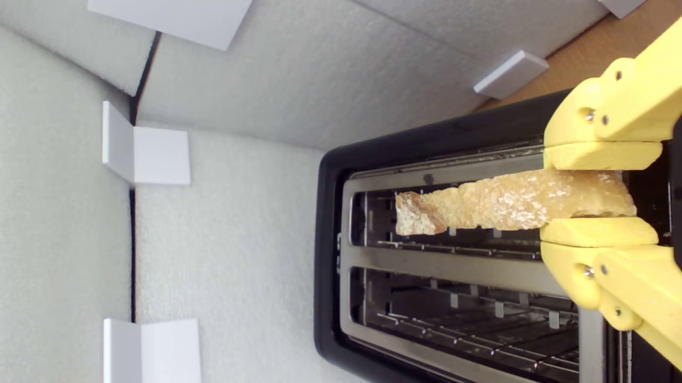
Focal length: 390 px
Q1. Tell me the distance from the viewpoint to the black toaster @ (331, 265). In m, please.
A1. In this image, the depth of the black toaster @ (331, 265) is roughly 0.461 meters.

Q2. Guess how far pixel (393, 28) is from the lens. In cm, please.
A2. The depth of pixel (393, 28) is 46.2 centimeters.

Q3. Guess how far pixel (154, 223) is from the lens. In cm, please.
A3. Pixel (154, 223) is at a depth of 48.1 centimeters.

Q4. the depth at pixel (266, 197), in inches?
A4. The camera is separated from pixel (266, 197) by 22.9 inches.

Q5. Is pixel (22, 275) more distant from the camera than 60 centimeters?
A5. no

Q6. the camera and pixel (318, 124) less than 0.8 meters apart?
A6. yes

